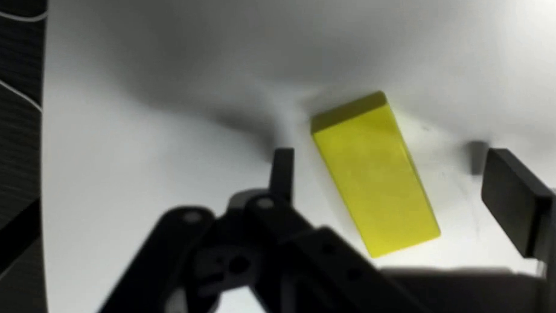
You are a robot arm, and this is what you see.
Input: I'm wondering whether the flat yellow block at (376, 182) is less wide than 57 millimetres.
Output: yep
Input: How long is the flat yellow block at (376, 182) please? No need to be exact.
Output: about 60 millimetres
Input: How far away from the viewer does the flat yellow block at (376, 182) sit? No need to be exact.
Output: about 159 millimetres
